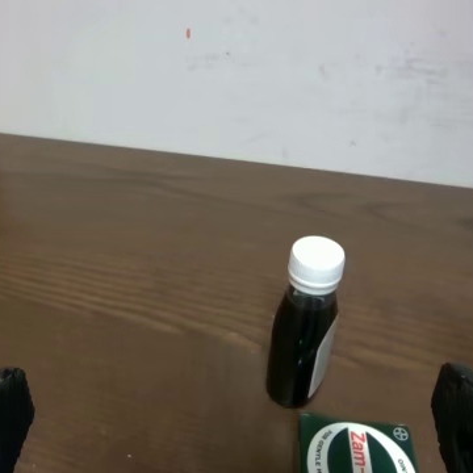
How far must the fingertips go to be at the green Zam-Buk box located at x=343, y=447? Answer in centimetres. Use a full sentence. The gap between the jaw tips and the green Zam-Buk box located at x=343, y=447 is about 16.7 cm.
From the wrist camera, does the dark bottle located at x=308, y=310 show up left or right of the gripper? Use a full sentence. Relative to my fingers, the dark bottle located at x=308, y=310 is on my right.
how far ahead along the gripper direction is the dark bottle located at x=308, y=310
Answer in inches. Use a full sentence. The forward offset of the dark bottle located at x=308, y=310 from the gripper's fingertips along the gripper's axis is 5.0 in.
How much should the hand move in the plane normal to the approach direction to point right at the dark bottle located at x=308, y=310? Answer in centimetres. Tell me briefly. Move 4.8 cm to the right and 7.1 cm down.
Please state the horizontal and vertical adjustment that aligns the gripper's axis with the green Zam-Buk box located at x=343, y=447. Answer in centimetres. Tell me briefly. Shift 6.5 cm to the right and 12.9 cm down.
